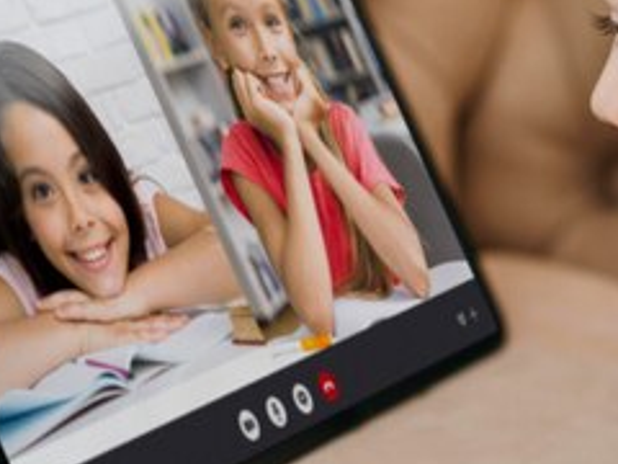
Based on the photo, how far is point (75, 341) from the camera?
0.66 metres

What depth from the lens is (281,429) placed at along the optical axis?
0.71 meters

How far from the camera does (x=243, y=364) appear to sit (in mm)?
705

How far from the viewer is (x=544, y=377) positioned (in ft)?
2.58

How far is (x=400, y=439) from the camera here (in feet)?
2.40

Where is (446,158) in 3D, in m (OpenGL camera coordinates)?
(0.09, 0.05, -0.96)

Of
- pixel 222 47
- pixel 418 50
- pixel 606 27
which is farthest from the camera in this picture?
pixel 418 50

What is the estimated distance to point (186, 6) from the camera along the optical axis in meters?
0.75

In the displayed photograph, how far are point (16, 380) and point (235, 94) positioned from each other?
0.19m

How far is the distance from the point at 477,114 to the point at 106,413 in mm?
412

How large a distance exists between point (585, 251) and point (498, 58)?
0.46 feet

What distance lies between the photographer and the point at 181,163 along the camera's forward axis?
72 centimetres

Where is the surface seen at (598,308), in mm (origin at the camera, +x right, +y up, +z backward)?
(171, -45, -880)

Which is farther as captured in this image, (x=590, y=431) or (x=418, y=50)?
(x=418, y=50)

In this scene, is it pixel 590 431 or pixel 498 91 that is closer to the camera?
pixel 590 431

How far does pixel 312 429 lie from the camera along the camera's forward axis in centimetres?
72

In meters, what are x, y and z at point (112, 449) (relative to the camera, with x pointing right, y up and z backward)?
(-0.08, -0.09, -0.66)

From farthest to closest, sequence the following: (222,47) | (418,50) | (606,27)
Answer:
(418,50) → (222,47) → (606,27)

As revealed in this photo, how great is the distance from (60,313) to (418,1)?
14.8 inches

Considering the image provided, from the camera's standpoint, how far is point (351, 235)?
76 cm

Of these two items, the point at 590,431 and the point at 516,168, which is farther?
the point at 516,168

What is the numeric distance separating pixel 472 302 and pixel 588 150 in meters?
0.21

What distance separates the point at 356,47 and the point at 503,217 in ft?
0.71
